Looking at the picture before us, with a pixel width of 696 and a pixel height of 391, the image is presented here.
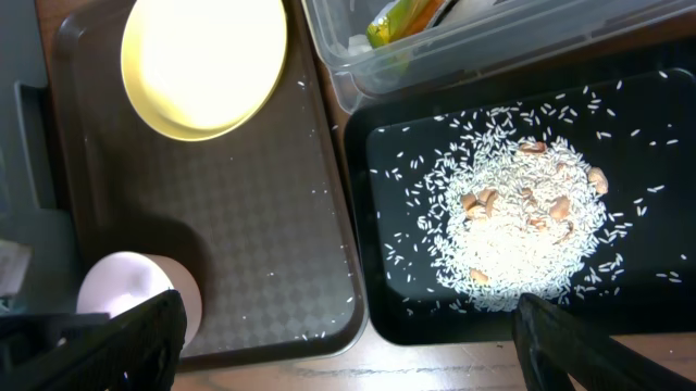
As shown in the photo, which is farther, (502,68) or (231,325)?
(231,325)

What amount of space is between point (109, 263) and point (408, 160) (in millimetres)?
295

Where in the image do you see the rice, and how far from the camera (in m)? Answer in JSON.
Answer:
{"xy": [491, 250], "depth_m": 0.283}

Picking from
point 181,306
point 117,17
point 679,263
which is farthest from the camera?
point 117,17

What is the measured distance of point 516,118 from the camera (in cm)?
28.3

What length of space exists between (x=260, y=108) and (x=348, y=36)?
0.110m

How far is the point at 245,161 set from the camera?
34.5 centimetres

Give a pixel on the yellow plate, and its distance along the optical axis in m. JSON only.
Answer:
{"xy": [204, 65], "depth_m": 0.357}

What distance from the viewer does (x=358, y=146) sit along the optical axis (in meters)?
0.311

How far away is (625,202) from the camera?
26.2 centimetres

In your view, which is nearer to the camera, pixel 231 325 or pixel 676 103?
pixel 676 103

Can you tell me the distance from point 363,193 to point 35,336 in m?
0.274

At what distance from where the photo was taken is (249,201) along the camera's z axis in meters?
0.343

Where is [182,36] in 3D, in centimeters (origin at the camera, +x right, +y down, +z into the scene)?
(-16.8, -16.3, 36.2)

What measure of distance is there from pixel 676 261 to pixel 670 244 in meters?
0.012

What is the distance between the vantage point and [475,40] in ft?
0.786

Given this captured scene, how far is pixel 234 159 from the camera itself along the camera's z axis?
0.348m

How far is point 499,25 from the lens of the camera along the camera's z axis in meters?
0.223

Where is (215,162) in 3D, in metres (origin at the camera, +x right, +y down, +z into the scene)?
(-0.129, -0.032, 0.354)
